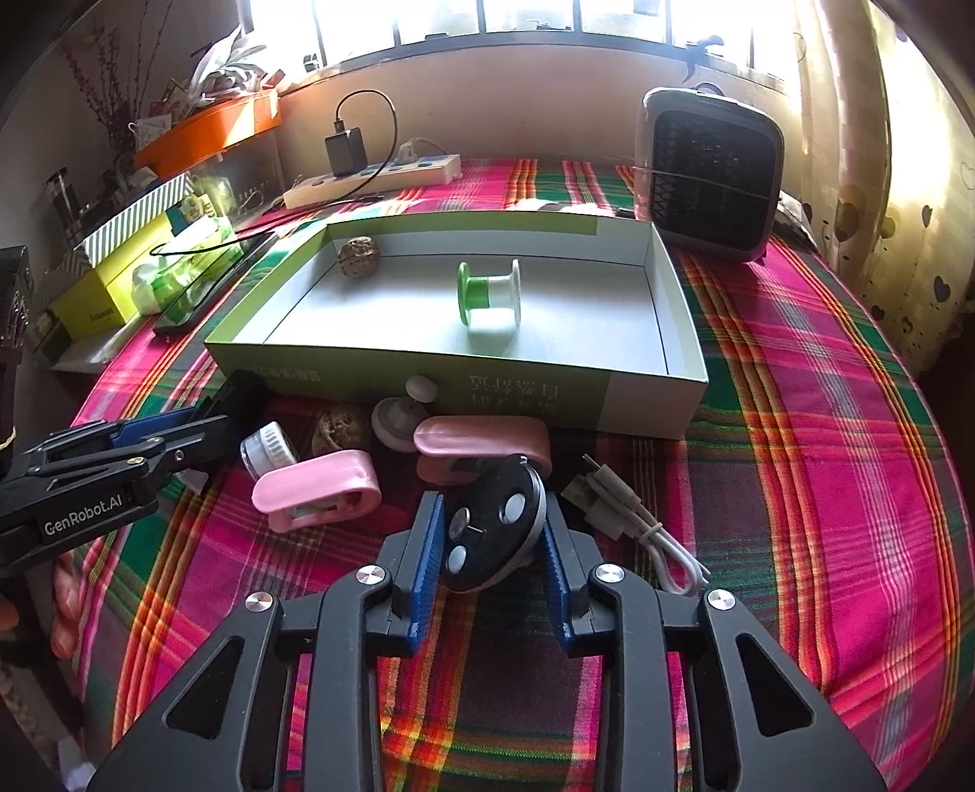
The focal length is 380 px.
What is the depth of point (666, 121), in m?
0.180
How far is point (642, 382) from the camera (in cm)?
12.2
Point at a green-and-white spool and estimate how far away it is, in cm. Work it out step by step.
Pixel: (495, 290)
Edges: (458, 293), (520, 292)
Apparent span = sqrt((520 - 458)^2 + (293 - 292)^2) = 62 px
Real span ≈ 3.1 cm
Distance from the camera = focal length * real span / apparent span = 380 * 3.1 / 62 = 19.0 cm
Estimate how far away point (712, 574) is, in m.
0.106
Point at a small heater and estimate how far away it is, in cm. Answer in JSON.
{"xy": [709, 155], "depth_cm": 18.2}
